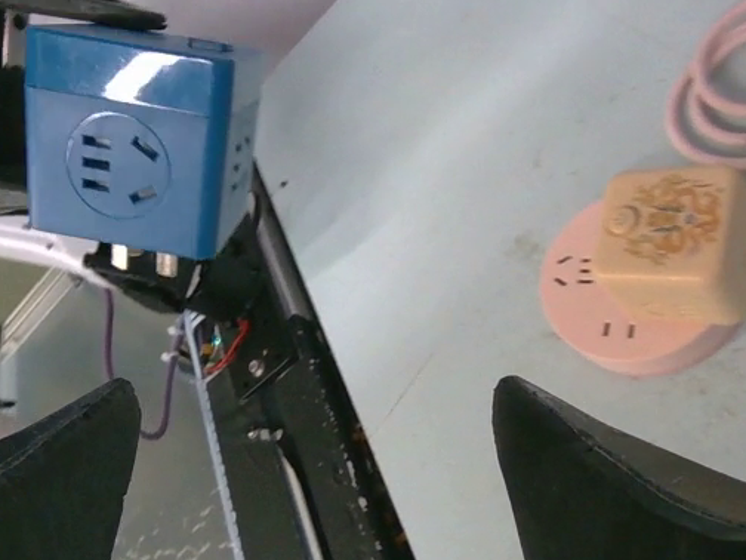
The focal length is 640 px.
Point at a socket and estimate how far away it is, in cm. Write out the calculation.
Location: (635, 345)
Endpoints: (552, 244), (687, 368)
Apparent size = sqrt((687 - 552)^2 + (368 - 244)^2) = 183 px
Physical size ≈ 9.8 cm
Depth = focal length * physical size / apparent size = 640 * 9.8 / 183 = 34.3 cm
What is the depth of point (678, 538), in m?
0.07
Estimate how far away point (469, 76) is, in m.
0.50
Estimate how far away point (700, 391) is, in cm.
32.5
